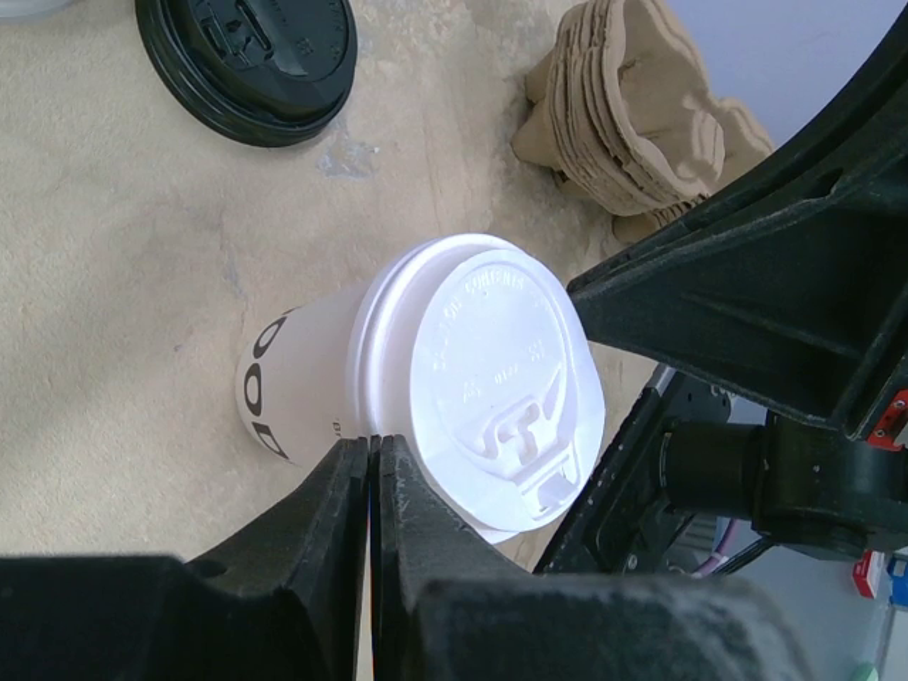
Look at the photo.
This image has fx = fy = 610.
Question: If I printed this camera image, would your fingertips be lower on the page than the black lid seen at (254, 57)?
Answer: yes

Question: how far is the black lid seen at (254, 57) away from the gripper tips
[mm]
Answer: 165 mm

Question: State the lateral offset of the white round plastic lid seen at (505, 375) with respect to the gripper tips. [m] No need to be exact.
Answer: 0.04 m right

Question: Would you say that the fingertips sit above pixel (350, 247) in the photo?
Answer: no

